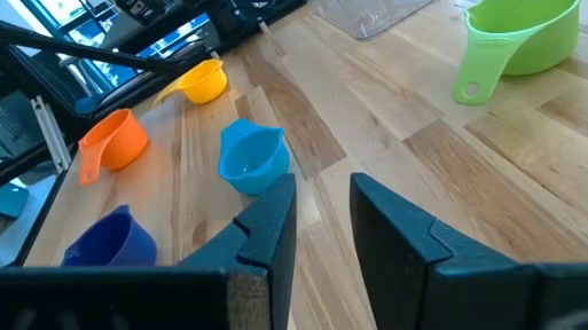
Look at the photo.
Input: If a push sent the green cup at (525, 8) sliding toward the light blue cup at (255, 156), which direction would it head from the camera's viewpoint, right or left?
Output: left
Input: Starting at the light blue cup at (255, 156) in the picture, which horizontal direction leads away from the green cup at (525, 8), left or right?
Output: left
